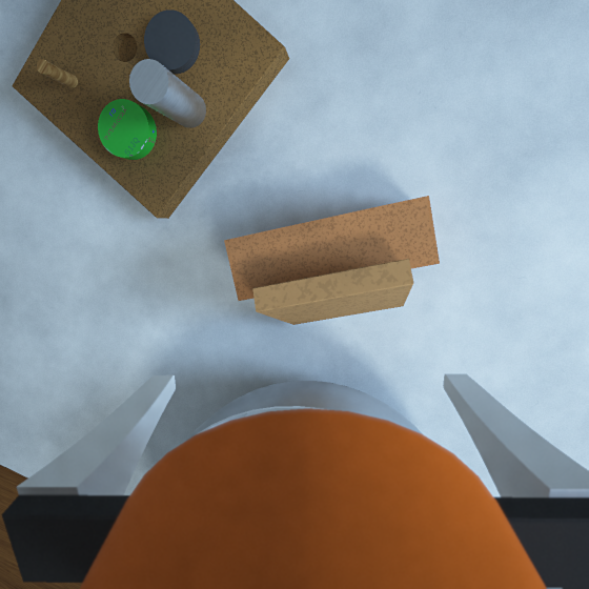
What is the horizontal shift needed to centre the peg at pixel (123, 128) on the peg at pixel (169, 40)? 3 in
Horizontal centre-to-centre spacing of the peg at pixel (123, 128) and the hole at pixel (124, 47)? 2 in
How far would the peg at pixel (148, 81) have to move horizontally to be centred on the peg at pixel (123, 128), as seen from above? 2 in
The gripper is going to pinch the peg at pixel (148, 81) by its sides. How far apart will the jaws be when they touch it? 1 in
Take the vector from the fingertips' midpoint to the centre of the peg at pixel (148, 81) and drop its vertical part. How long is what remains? 7 in
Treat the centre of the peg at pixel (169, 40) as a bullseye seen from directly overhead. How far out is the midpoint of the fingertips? 8 in
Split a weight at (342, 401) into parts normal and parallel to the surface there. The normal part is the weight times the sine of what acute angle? 2 deg
